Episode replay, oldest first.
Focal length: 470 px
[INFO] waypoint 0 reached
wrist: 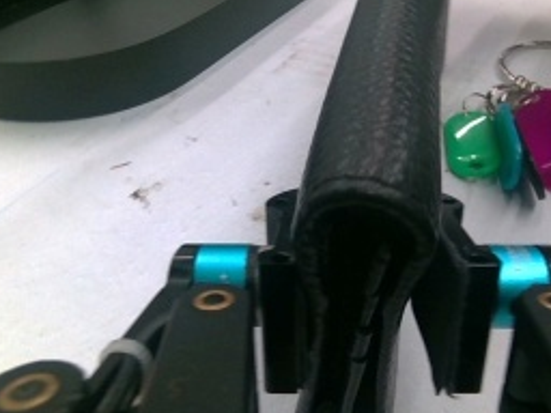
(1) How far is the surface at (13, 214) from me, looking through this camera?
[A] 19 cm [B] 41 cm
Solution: A
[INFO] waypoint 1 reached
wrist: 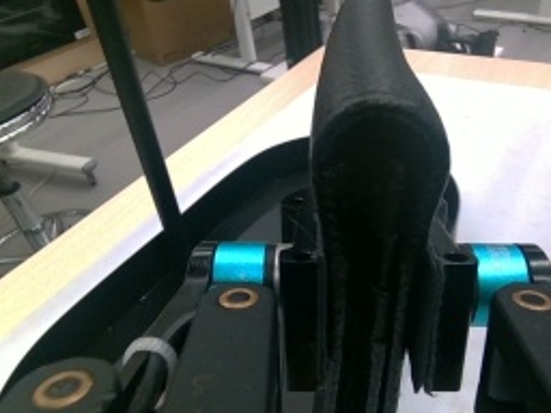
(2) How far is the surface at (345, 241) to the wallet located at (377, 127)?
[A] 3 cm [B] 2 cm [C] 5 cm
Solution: B
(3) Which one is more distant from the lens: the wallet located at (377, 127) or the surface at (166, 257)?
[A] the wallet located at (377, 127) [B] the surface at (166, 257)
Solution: B
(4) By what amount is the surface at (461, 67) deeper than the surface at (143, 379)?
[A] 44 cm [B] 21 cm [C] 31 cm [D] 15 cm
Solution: A
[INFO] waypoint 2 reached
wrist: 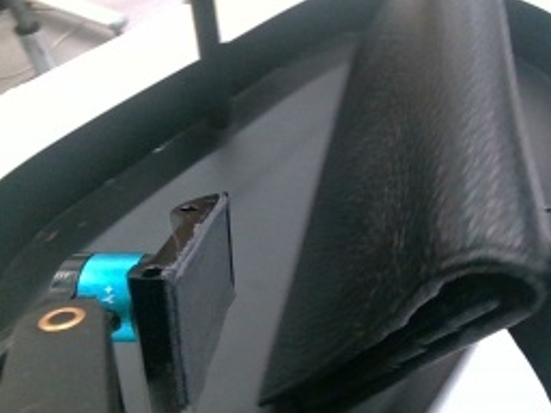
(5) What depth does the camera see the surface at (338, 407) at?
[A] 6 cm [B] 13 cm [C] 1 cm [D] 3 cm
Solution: B
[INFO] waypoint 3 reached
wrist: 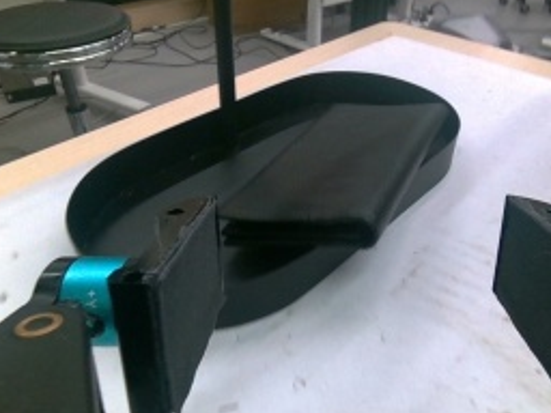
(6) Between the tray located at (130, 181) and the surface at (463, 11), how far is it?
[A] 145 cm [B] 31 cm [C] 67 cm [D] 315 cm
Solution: D
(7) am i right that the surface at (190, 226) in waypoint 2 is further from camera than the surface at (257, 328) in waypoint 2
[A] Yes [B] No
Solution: B
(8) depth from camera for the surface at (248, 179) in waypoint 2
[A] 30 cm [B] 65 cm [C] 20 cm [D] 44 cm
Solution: C
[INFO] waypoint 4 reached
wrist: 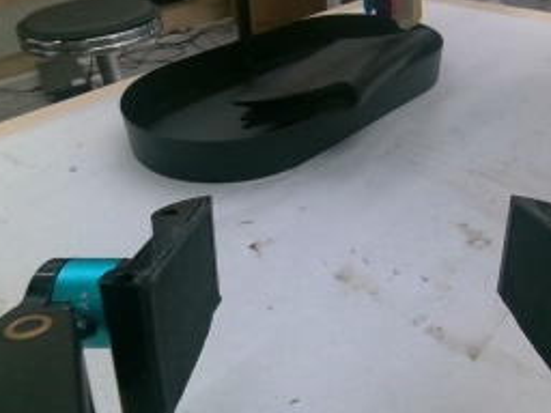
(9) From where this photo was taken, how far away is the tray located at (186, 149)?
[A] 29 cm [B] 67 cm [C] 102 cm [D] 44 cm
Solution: A
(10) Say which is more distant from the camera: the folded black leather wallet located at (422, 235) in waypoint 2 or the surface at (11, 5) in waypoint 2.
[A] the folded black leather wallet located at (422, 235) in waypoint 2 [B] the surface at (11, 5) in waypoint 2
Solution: B
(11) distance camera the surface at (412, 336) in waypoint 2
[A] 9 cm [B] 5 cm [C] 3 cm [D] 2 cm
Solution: A
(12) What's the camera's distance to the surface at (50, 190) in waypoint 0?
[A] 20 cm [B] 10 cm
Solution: A
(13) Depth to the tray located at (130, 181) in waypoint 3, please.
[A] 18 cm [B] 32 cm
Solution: B
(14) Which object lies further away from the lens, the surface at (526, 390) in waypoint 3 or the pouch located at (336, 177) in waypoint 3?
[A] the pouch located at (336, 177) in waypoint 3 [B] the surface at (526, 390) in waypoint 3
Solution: A
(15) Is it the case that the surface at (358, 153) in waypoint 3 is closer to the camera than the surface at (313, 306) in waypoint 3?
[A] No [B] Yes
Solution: A
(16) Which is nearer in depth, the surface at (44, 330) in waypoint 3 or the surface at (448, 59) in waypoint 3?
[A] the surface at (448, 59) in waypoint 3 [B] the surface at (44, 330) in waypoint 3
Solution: B
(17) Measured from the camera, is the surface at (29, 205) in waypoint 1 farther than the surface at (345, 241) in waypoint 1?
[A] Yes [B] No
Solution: A
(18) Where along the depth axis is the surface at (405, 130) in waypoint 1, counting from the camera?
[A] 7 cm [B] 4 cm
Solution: A
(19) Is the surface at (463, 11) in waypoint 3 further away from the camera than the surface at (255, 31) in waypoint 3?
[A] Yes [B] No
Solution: A
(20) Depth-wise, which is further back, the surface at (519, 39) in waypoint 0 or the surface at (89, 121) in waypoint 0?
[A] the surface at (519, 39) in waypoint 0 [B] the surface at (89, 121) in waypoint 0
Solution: A
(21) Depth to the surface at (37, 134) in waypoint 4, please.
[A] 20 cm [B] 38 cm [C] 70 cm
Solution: B
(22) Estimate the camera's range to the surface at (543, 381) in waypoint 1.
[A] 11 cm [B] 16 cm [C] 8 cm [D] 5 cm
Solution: D
